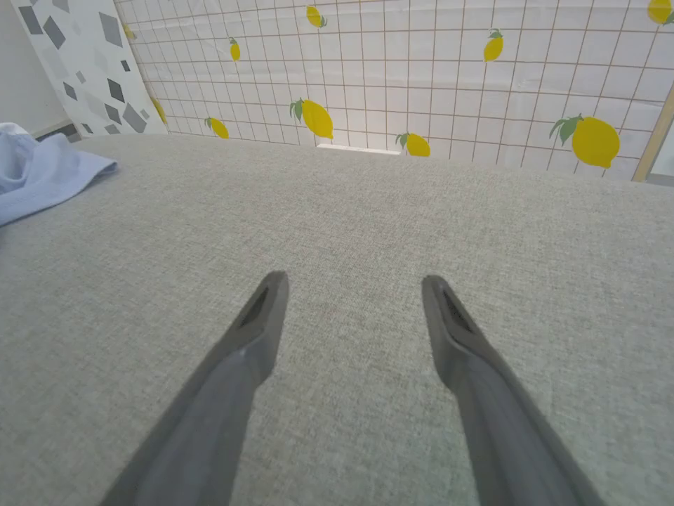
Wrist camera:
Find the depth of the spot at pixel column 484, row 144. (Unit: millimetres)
Approx. 722 mm.
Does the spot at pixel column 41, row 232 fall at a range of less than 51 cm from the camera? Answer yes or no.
Yes.
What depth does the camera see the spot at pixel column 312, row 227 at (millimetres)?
Approx. 206 mm.
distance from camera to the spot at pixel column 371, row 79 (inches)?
Approx. 29.4 in.
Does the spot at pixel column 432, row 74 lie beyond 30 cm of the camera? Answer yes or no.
Yes.
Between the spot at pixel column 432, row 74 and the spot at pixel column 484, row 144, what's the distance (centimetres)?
Approx. 17.9 cm.
